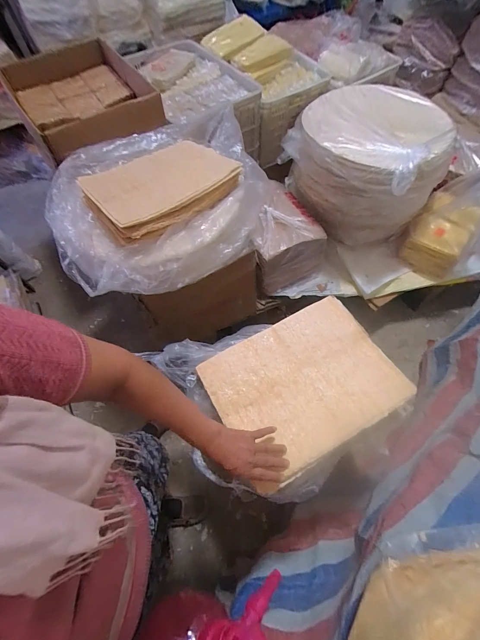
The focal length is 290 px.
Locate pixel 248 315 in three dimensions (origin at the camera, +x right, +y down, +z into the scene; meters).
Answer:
(0.038, -0.020, 1.310)

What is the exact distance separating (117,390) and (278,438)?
337 millimetres

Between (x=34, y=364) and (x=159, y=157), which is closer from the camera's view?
(x=34, y=364)

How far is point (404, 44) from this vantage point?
1517 millimetres

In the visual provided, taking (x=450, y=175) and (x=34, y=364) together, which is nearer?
(x=34, y=364)

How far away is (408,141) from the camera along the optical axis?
3.371 ft

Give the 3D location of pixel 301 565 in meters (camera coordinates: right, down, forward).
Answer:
(0.166, 0.666, 0.790)

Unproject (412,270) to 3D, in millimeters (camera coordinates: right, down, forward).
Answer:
(797, -228, 1340)

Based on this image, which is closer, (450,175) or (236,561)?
(236,561)

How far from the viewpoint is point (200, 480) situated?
1.19 m

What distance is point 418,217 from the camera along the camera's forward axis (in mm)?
1270

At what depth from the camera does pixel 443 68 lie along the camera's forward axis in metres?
1.42

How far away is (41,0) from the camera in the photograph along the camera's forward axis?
1.38 metres

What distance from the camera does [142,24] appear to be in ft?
5.76

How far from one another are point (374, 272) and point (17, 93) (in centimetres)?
153.0

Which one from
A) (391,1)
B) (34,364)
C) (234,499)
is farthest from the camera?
(391,1)

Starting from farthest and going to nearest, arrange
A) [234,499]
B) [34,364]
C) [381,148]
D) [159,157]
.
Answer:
[234,499], [381,148], [159,157], [34,364]

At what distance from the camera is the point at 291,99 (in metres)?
1.34

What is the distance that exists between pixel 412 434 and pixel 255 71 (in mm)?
1733

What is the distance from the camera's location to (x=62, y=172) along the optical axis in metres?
0.83

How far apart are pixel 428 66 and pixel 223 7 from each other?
1.45m

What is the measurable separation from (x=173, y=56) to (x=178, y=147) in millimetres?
847

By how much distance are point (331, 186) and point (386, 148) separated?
0.697 feet
